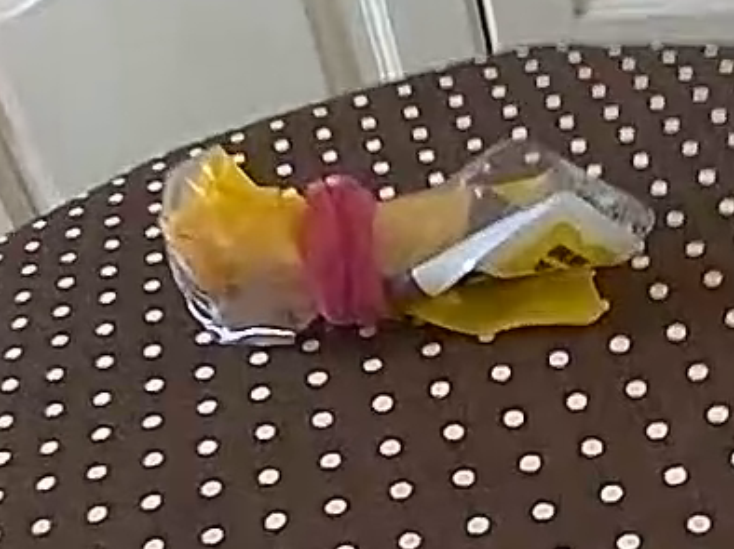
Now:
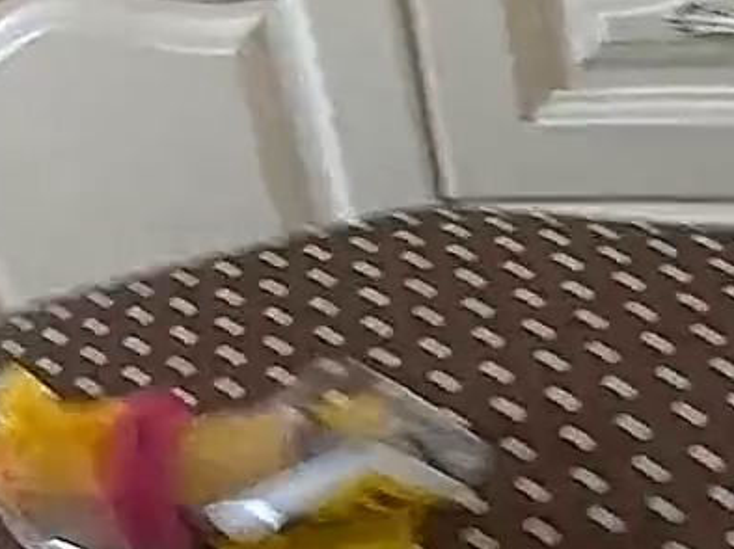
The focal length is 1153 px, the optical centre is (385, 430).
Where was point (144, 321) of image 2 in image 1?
[285, 152]
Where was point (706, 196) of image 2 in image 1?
out of view
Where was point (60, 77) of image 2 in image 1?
[115, 0]
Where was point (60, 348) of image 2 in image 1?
hidden
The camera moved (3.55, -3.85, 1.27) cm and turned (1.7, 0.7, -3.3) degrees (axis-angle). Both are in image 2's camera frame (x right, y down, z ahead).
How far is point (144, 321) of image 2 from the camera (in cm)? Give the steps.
In image 1: (285, 152)
Lens distortion: small
With the camera's turn undone = (285, 152) rotated by (-1.7, -0.7, 3.3) degrees = (287, 182)
Shift in x = 287 - 144 = 143 px
Pixels from centre = 287 - 385 = -98 px
Depth = (focal length * move right - pixels from centre * move ahead) / shift = (1153 * 3.55 - (-98) * 1.27) / 143 = (4093.15 - (-124.46)) / 143 = 4217.61 / 143 = 29.5 cm
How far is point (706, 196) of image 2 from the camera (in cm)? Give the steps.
In image 1: out of view, so can't triangulate
Estimated depth ≈ 58.2 cm
